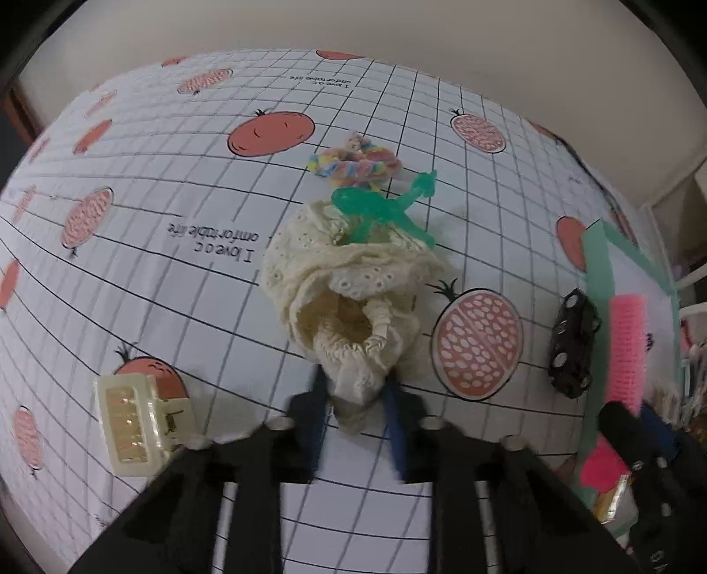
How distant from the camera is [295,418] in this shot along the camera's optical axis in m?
0.081

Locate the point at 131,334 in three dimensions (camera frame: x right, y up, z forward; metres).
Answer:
(-0.115, -0.018, 0.106)

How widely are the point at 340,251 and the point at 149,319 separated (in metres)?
0.103

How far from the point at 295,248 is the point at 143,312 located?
90mm

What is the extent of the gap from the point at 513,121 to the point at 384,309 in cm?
27.3

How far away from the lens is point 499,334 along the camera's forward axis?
0.126m

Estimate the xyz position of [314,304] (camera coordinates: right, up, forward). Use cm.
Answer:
(-1.4, -0.1, 9.9)

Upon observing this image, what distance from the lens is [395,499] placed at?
9.7 centimetres

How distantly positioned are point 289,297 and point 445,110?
0.710ft

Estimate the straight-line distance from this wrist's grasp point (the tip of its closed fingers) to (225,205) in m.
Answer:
0.114

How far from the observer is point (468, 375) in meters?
0.118

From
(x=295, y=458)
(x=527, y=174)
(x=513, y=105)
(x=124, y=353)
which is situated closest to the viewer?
(x=295, y=458)

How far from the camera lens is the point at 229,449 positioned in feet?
0.213

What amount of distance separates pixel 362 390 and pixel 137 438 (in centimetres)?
10.8

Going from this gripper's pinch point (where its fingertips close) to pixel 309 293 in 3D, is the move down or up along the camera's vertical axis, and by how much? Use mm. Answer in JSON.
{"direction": "up", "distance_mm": 37}

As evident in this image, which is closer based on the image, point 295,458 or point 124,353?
point 295,458

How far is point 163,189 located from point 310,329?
0.458 feet

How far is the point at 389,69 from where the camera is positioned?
0.674ft

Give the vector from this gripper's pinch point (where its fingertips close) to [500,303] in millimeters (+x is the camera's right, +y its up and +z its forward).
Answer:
(80, 33, 1)

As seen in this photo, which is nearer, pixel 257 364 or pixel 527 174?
pixel 257 364

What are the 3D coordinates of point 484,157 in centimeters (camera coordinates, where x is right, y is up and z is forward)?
(10.1, 11.0, 17.0)

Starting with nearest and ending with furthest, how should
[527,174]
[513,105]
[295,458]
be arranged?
[295,458], [527,174], [513,105]

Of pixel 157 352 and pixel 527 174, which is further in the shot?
pixel 527 174

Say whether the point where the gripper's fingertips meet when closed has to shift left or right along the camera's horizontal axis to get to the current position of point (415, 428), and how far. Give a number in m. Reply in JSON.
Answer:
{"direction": "right", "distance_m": 0.019}

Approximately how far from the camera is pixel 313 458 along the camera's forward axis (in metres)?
0.068

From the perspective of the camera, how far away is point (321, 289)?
95 mm

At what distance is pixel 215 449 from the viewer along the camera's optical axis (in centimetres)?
6.4
